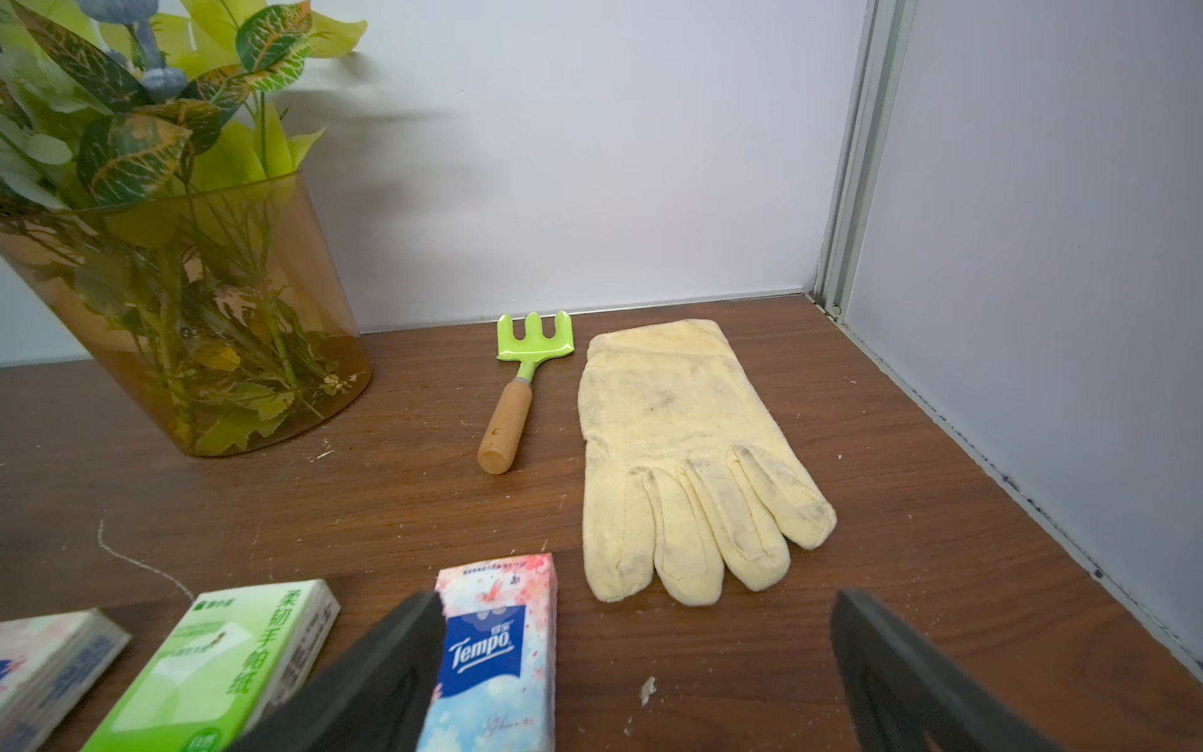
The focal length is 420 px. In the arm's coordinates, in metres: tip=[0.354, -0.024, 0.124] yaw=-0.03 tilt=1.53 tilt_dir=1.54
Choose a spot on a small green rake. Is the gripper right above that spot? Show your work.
Small green rake: at (522, 385)
Where the gripper would land: below the picture
Error right in the picture ≈ -0.092 m
Error up in the picture ≈ 0.243 m
Picture right, in the arm's axes = (cos(yaw), sin(yaw)) = (cos(-0.03), sin(-0.03)) = (1.000, -0.030)
Picture up, in the arm's axes = (-sin(yaw), cos(yaw)) = (0.030, 1.000)
Move = error right × picture right + error up × picture up = -0.092 × (1.000, -0.030) + 0.243 × (0.030, 1.000) = (-0.085, 0.246) m
Target = tip + move = (0.354, -0.024) + (-0.085, 0.246) = (0.269, 0.222) m
Length of the move = √((-0.085)² + 0.246²) = 0.260 m
Lined up (within 0.02 m)? 0.260 ≥ 0.02, so no
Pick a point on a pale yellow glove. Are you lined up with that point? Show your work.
Pale yellow glove: at (683, 455)
Where the gripper would land: below the picture
Error right in the picture ≈ 0.029 m
Error up in the picture ≈ 0.161 m
Picture right, in the arm's axes = (cos(yaw), sin(yaw)) = (cos(-0.03), sin(-0.03)) = (1.000, -0.030)
Picture up, in the arm's axes = (-sin(yaw), cos(yaw)) = (0.030, 1.000)
Move = error right × picture right + error up × picture up = 0.029 × (1.000, -0.030) + 0.161 × (0.030, 1.000) = (0.034, 0.160) m
Target = tip + move = (0.354, -0.024) + (0.034, 0.160) = (0.388, 0.136) m
Length of the move = √(0.034² + 0.160²) = 0.164 m
Lined up (within 0.02 m)? 0.164 ≥ 0.02, so no
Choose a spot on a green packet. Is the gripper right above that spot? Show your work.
Green packet: at (234, 657)
Where the gripper would land: below the picture
Error right in the picture ≈ -0.176 m
Error up in the picture ≈ 0.044 m
Picture right, in the arm's axes = (cos(yaw), sin(yaw)) = (cos(-0.03), sin(-0.03)) = (1.000, -0.030)
Picture up, in the arm's axes = (-sin(yaw), cos(yaw)) = (0.030, 1.000)
Move = error right × picture right + error up × picture up = -0.176 × (1.000, -0.030) + 0.044 × (0.030, 1.000) = (-0.175, 0.049) m
Target = tip + move = (0.354, -0.024) + (-0.175, 0.049) = (0.179, 0.025) m
Length of the move = √((-0.175)² + 0.049²) = 0.182 m
Lined up (within 0.02 m)? 0.182 ≥ 0.02, so no
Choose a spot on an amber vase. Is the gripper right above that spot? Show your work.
Amber vase: at (188, 313)
Where the gripper would land: below the picture
Error right in the picture ≈ -0.294 m
Error up in the picture ≈ 0.207 m
Picture right, in the arm's axes = (cos(yaw), sin(yaw)) = (cos(-0.03), sin(-0.03)) = (1.000, -0.030)
Picture up, in the arm's axes = (-sin(yaw), cos(yaw)) = (0.030, 1.000)
Move = error right × picture right + error up × picture up = -0.294 × (1.000, -0.030) + 0.207 × (0.030, 1.000) = (-0.288, 0.216) m
Target = tip + move = (0.354, -0.024) + (-0.288, 0.216) = (0.066, 0.192) m
Length of the move = √((-0.288)² + 0.216²) = 0.360 m
Lined up (within 0.02 m)? 0.360 ≥ 0.02, so no
